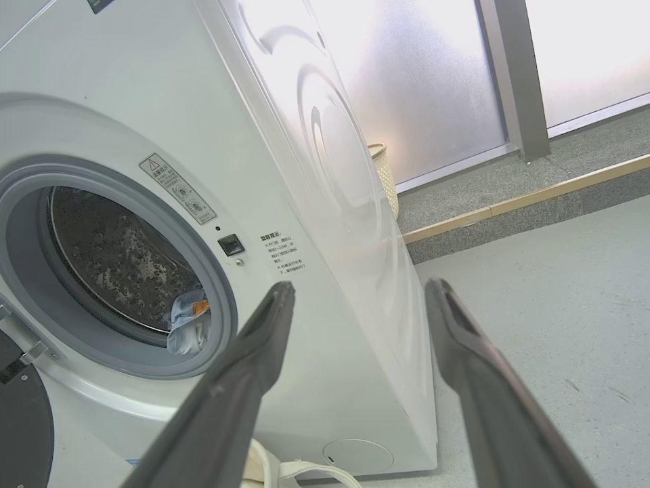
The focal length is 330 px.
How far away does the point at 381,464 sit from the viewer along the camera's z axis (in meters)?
0.52

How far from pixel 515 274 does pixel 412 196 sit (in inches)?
19.66

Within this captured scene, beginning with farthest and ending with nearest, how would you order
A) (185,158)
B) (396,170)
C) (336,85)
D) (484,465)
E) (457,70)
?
(396,170) → (457,70) → (336,85) → (185,158) → (484,465)

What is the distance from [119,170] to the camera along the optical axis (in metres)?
0.36

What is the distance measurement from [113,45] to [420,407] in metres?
0.58

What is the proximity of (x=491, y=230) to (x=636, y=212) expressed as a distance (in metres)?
0.37

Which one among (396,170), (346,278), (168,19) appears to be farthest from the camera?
(396,170)

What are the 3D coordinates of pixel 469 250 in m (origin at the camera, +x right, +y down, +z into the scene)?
(0.453, 0.021, 1.012)

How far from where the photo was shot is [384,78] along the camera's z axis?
1.11 m

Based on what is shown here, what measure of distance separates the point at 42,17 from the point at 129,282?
0.43 meters

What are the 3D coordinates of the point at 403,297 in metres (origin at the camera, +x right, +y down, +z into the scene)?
(0.149, 0.103, 0.630)

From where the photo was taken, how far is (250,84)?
30.5 cm

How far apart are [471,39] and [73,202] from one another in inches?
44.42

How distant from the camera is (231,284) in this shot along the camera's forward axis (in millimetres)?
415

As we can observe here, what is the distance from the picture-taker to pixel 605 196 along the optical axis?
2.799ft

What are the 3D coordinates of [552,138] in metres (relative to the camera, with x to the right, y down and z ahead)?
(0.771, -0.358, 1.052)

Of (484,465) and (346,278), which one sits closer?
(484,465)

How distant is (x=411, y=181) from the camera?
1.25 metres

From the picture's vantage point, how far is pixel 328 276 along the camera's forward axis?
0.36m

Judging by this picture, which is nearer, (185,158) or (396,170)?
(185,158)

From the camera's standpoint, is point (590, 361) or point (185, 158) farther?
point (590, 361)

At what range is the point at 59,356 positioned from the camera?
565 millimetres

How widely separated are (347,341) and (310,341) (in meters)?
0.05
